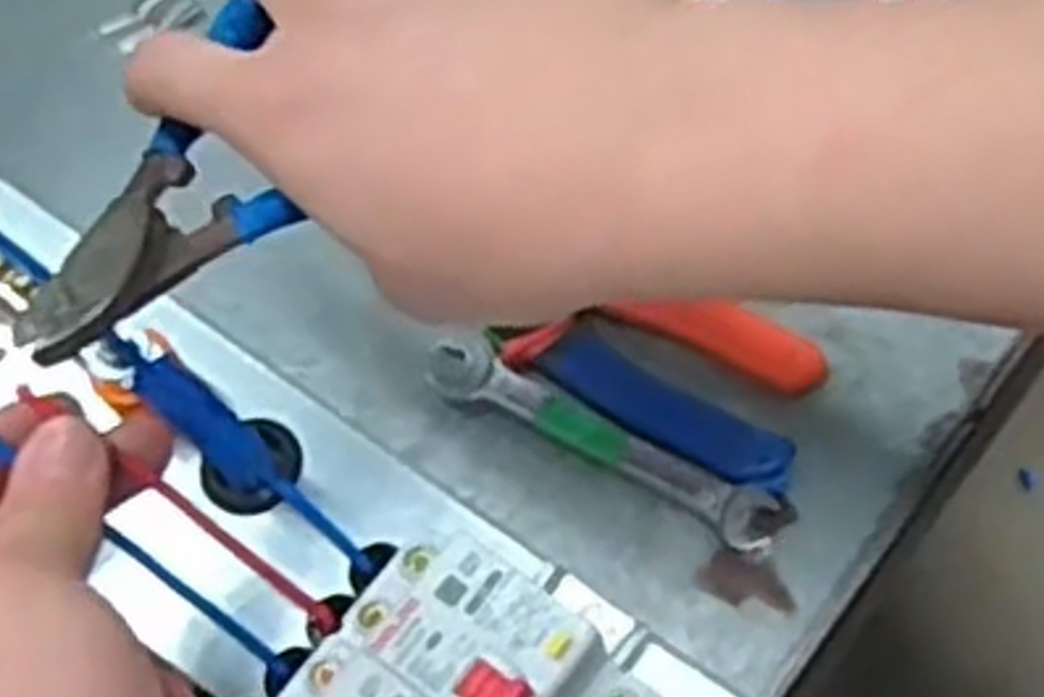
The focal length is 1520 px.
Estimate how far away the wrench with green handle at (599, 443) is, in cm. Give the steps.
Edges: (433, 353), (778, 534)
Physical size ≈ 11.9 cm
Size in pixels = √((778 - 433)² + (534 - 353)²) = 390 px
Depth = focal length × physical size / size in pixels = 1520 × 11.9 / 390 = 46.4 cm
